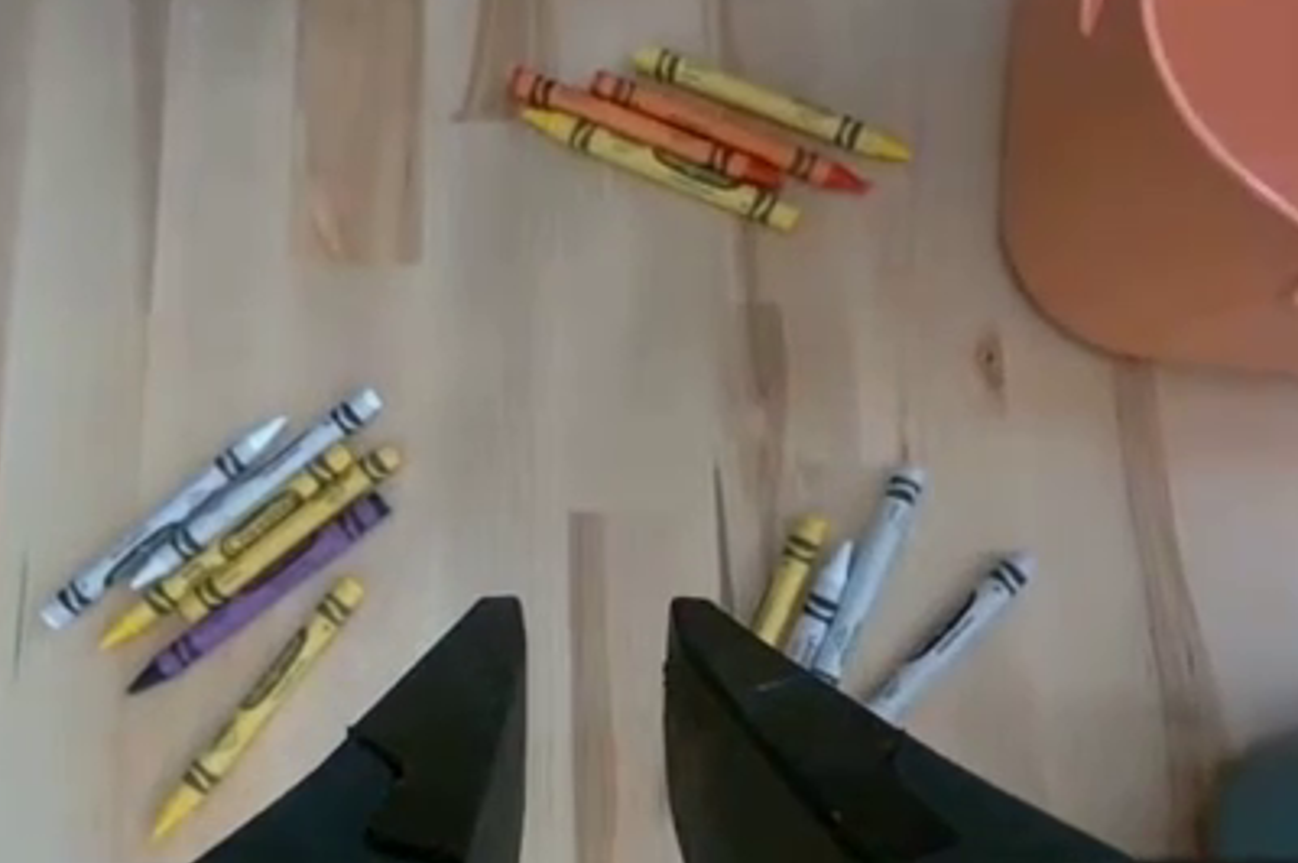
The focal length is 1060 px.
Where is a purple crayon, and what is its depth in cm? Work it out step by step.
Location: (365, 517)
Opposite edges: (132, 694), (385, 501)
Size in pixels = √((385 - 132)² + (694 - 501)²) = 318 px
True size ≈ 9.3 cm
Distance = focal length · true size / size in pixels = 1060 · 9.3 / 318 = 31.0 cm
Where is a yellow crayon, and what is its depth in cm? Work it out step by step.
Location: (313, 637)
Opposite edges: (153, 838), (358, 582)
Size in pixels = √((358 - 153)² + (838 - 582)²) = 328 px
True size ≈ 9.3 cm
Distance = focal length · true size / size in pixels = 1060 · 9.3 / 328 = 30.1 cm
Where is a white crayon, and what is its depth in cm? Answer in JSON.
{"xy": [98, 579], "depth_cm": 31.3}
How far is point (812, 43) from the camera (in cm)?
34.0
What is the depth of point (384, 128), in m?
0.342
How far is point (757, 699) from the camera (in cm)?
8.2
